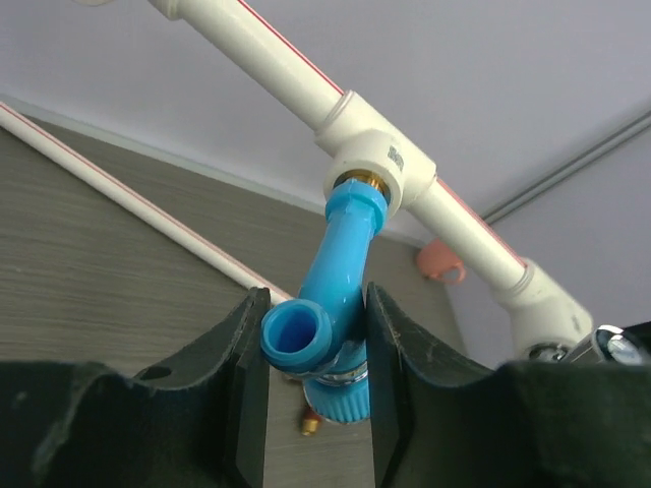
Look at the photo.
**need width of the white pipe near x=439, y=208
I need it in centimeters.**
2.3 cm

